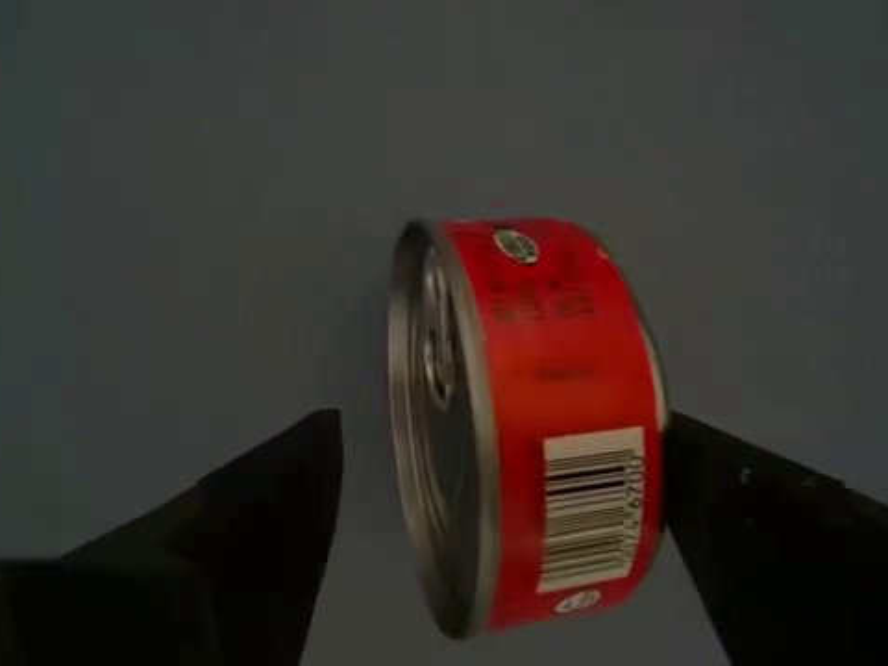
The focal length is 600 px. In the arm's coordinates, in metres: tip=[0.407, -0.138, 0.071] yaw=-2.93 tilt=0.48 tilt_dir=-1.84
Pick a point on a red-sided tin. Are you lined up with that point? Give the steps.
Red-sided tin: at (526, 385)
Spot straight below the gripper: (505, 442)
Error right in the image ≈ -0.006 m (measured in the arm's xy plane; from this camera angle, the point appears right of the landing spot)
Error up in the image ≈ 0.011 m
Image right, in the arm's axes = (cos(yaw), sin(yaw)) = (cos(-2.93), sin(-2.93)) = (-0.978, -0.210)
Image up, in the arm's axes = (-sin(yaw), cos(yaw)) = (0.210, -0.978)
Move = error right × image right + error up × image up = -0.006 × (-0.978, -0.210) + 0.011 × (0.210, -0.978) = (0.008, -0.009) m
Target = tip + move = (0.407, -0.138) + (0.008, -0.009) = (0.415, -0.147) m
Length of the move = √(0.008² + (-0.009)²) = 0.012 m
Lined up (within 0.02 m)? 0.012 < 0.02, so yes
